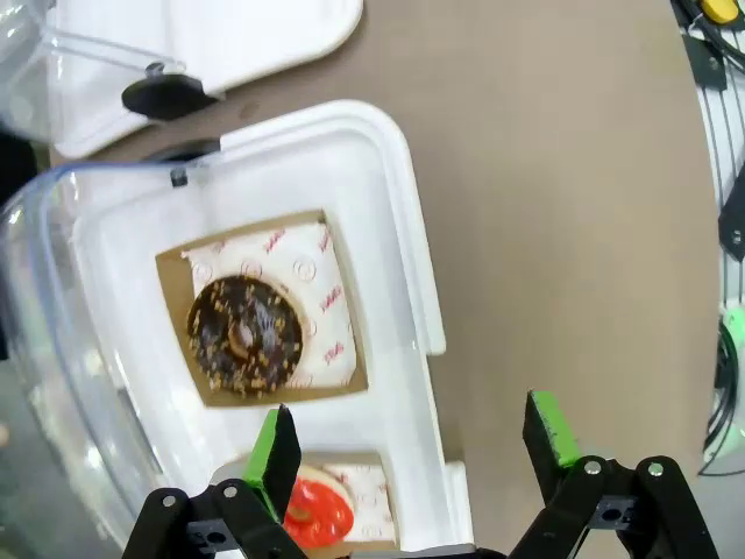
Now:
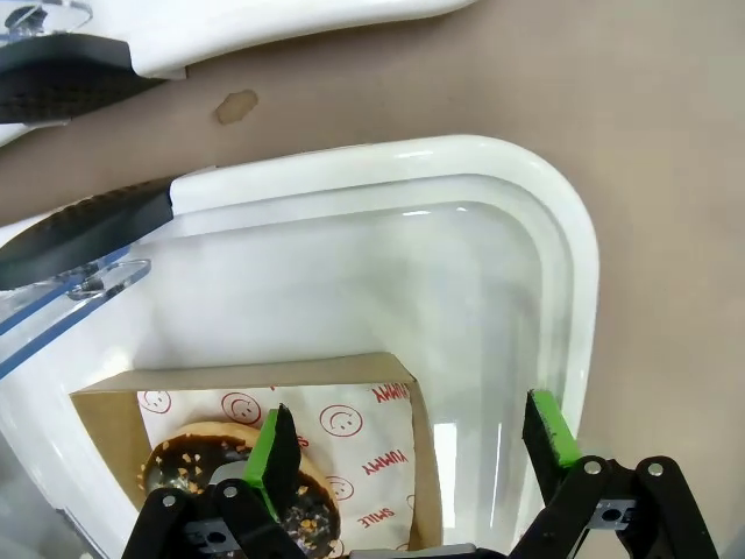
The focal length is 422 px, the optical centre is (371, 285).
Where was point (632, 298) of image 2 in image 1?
[468, 179]
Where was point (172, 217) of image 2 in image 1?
[220, 151]
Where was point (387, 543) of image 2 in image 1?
[347, 380]
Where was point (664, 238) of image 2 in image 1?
[479, 141]
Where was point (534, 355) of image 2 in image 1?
[395, 204]
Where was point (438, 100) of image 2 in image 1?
[337, 94]
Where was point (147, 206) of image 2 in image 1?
[209, 143]
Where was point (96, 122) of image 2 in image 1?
[180, 124]
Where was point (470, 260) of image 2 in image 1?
[357, 162]
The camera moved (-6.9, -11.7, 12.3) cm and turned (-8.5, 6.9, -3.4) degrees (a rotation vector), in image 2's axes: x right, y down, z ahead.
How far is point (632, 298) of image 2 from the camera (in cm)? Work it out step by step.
Match in image 1: (468, 179)
Lens distortion: too large to triangulate
Depth ≈ 15.1 cm
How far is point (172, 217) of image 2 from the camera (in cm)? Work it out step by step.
Match in image 1: (220, 151)
Lens distortion: too large to triangulate
Depth ≈ 11.5 cm
